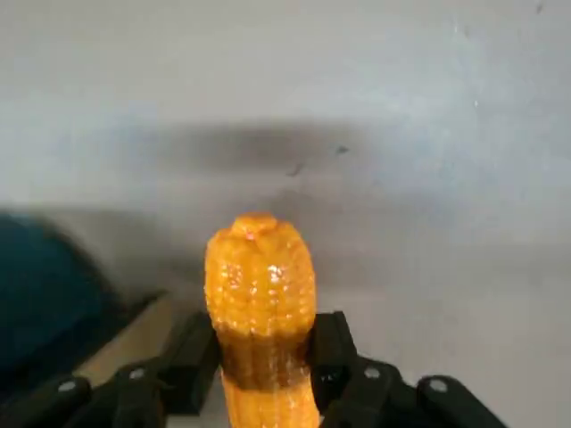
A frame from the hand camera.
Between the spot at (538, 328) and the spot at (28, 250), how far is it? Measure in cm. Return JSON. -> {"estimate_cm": 39.9}
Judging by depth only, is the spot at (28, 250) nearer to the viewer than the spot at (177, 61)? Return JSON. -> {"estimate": false}
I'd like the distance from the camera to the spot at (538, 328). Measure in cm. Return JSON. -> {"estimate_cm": 24.5}
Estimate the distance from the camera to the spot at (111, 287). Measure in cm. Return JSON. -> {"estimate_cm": 28.5}
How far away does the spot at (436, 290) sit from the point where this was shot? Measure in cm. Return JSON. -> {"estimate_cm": 24.8}
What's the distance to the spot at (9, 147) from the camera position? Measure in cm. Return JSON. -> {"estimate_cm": 26.5}
